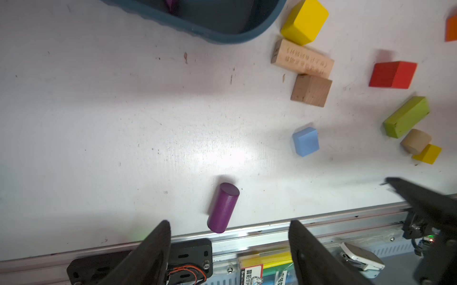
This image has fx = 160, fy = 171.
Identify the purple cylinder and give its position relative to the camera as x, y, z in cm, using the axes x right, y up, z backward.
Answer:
(0.0, -6.7, -21.8)
